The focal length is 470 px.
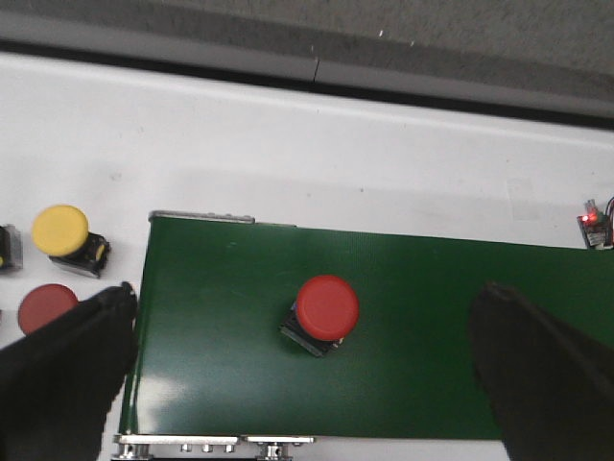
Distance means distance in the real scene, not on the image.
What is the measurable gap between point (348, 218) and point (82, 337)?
37.8cm

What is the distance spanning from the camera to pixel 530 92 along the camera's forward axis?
0.496 metres

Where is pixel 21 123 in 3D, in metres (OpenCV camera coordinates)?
(-0.265, -0.079, 0.439)

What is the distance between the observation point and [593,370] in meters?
0.073

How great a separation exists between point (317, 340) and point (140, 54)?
331mm

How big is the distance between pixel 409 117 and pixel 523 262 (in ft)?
0.659

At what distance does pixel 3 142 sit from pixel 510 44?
47.3 cm

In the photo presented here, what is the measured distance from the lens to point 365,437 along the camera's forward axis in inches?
12.56

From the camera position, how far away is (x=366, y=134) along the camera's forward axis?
1.619 ft

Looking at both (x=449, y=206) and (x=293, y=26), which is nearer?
(x=293, y=26)

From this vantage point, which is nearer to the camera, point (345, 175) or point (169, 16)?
point (169, 16)

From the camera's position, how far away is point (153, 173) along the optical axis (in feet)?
1.443

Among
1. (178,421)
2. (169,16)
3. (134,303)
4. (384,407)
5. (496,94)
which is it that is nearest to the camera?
(134,303)

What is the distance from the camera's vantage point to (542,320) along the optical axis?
0.085 m

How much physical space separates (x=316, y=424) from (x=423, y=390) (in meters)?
0.080

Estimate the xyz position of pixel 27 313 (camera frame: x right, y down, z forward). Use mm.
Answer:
(-184, 69, 312)

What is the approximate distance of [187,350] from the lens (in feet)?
1.059

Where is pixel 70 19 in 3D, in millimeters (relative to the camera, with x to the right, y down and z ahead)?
(-211, -168, 421)

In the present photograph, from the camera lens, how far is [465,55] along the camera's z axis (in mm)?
433

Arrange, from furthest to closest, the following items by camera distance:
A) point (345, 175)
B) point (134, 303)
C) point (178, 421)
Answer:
1. point (345, 175)
2. point (178, 421)
3. point (134, 303)

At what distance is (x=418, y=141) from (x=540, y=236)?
0.155 meters

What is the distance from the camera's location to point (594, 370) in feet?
0.240

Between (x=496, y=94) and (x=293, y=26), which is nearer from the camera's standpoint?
(x=293, y=26)
